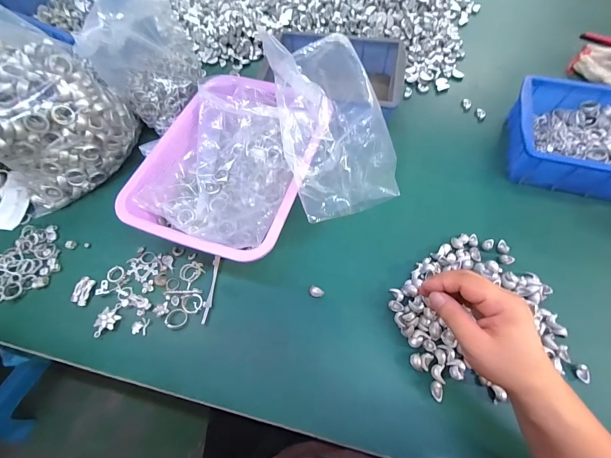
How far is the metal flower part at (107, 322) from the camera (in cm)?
38.4
